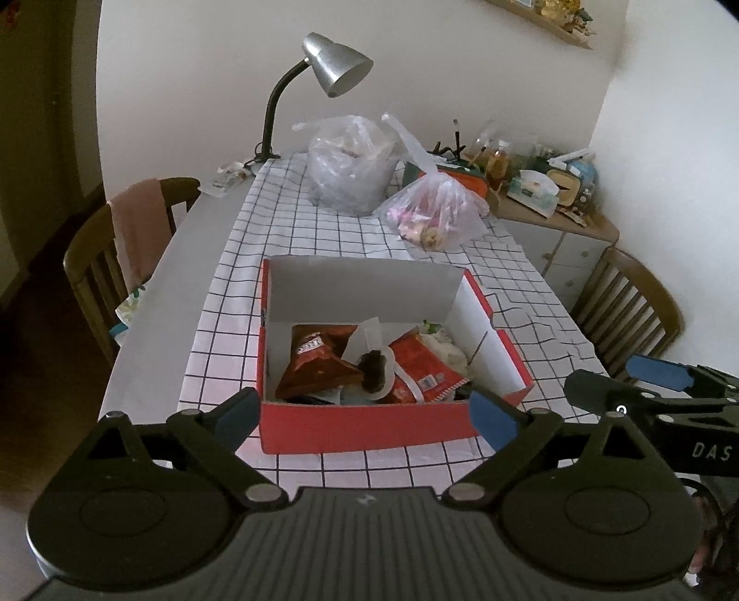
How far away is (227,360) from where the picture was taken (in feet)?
1.35

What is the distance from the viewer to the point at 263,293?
363 mm

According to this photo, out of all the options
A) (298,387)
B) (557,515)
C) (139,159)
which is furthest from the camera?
(139,159)

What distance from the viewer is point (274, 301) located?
45.1cm

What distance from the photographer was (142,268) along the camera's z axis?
727 millimetres

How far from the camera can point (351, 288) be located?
18.26 inches

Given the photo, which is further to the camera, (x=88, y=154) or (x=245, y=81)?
(x=88, y=154)

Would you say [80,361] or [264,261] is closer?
[264,261]

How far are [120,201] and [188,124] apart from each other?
424 mm

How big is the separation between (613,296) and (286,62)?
1.35m

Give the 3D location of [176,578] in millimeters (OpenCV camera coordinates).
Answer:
(-28, 40, 34)

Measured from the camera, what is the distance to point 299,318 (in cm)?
47.8

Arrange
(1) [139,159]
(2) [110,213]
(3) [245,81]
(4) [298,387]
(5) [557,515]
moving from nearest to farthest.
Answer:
1. (5) [557,515]
2. (4) [298,387]
3. (2) [110,213]
4. (3) [245,81]
5. (1) [139,159]

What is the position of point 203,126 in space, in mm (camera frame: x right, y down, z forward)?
(-502, -563, 884)

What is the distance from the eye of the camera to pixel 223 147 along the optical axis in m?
0.94

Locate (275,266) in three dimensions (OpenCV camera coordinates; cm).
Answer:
(-11.2, -5.2, 41.7)

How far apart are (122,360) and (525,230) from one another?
1.03 metres

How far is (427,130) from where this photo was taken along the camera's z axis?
3.357 feet

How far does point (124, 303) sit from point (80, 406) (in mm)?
808

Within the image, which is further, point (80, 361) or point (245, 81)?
point (80, 361)

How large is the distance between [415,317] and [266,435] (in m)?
0.30

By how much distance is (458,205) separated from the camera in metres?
0.66

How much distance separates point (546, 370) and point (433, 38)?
3.239ft
